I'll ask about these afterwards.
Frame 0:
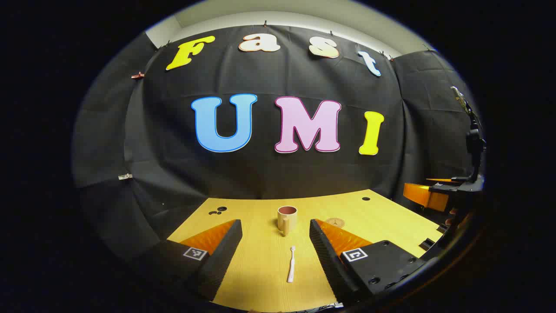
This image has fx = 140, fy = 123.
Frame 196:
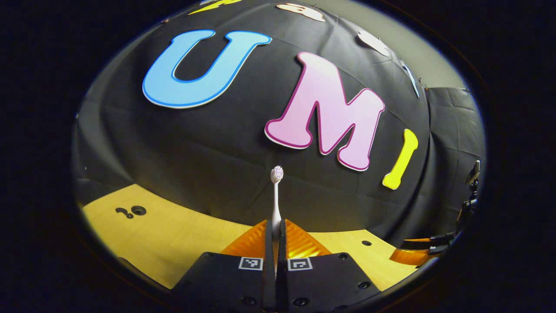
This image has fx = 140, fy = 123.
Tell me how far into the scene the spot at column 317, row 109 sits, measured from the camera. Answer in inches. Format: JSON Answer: {"value_in": 12.6}
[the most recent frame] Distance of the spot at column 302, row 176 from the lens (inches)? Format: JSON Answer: {"value_in": 14.4}
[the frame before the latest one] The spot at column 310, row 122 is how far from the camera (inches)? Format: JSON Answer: {"value_in": 26.4}
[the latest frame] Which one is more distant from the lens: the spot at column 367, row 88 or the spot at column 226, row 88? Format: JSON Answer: {"value": "spot at column 367, row 88"}
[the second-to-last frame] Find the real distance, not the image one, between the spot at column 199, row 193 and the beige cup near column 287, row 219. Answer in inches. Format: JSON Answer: {"value_in": 22.2}
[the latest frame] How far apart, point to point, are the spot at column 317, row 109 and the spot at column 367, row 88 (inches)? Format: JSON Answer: {"value_in": 9.2}
